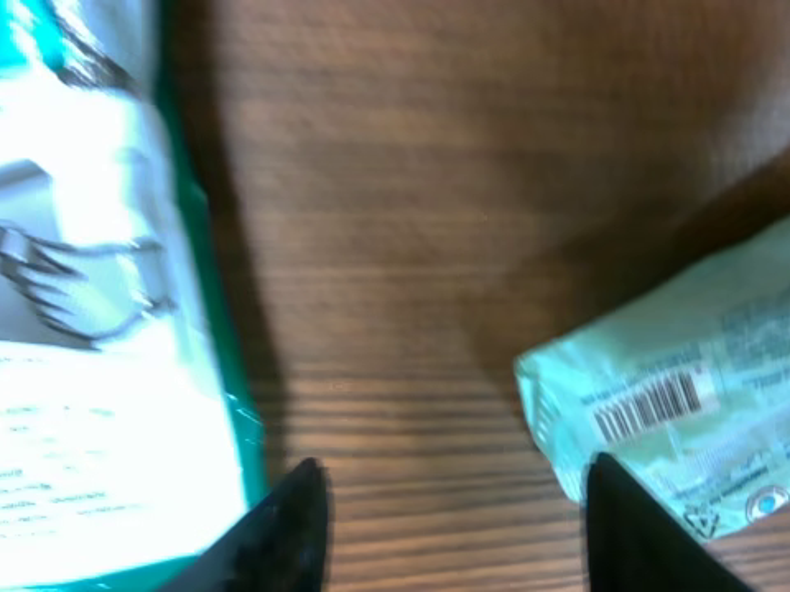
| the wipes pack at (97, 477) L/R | left |
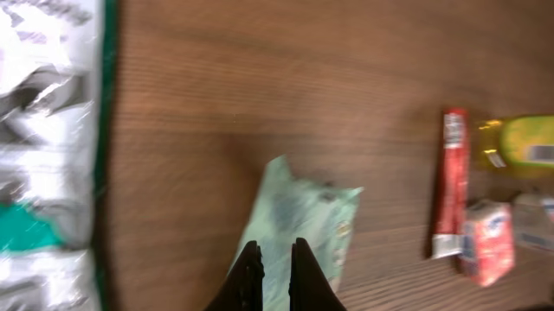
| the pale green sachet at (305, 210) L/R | right |
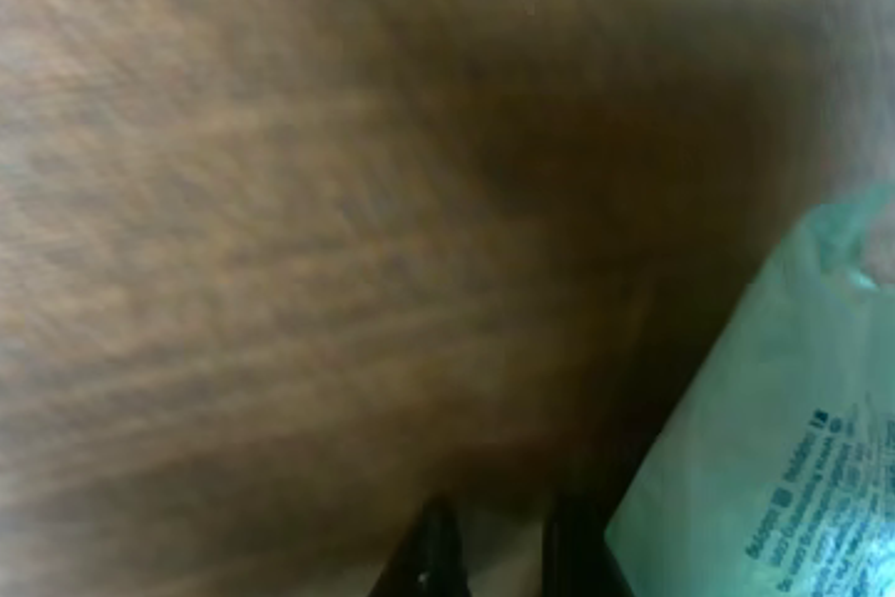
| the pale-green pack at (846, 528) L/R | right |
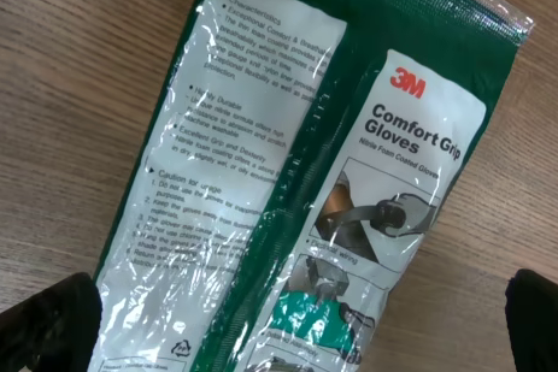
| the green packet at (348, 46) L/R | right |
